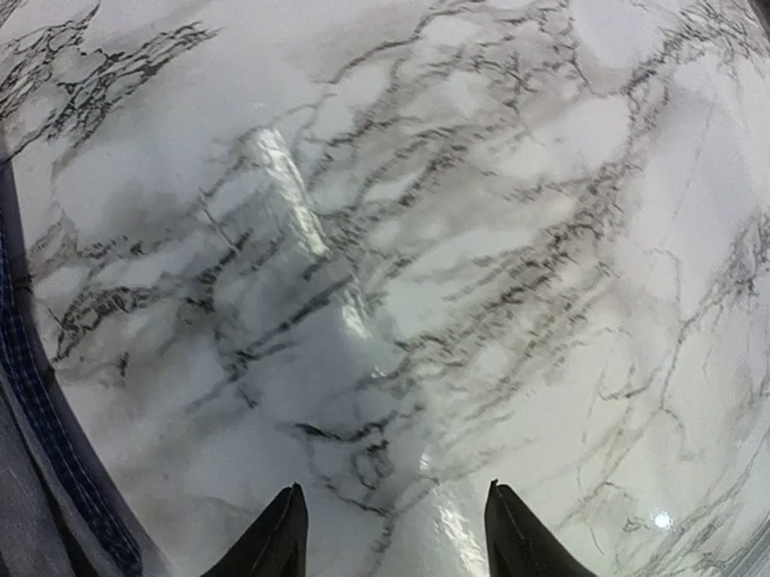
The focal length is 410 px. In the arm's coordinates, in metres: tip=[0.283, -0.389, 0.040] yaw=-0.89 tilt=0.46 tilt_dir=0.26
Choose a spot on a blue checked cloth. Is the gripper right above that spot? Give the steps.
Blue checked cloth: pixel (105, 534)
Where the gripper would land: (377, 462)
Offset right in the image ≈ -0.091 m
Offset up in the image ≈ -0.020 m
Image right, in the arm's axes = (cos(yaw), sin(yaw)) = (cos(-0.89), sin(-0.89)) = (0.629, -0.777)
Image up, in the arm's axes = (-sin(yaw), cos(yaw)) = (0.777, 0.629)
Move = offset right × image right + offset up × image up = -0.091 × (0.629, -0.777) + (-0.020) × (0.777, 0.629) = (-0.073, 0.058) m
New position = tip + move = (0.283, -0.389) + (-0.073, 0.058) = (0.210, -0.331) m
Length of the move = √((-0.073)² + 0.058²) = 0.093 m
Lined up (within 0.02 m)? 0.093 ≥ 0.02, so no
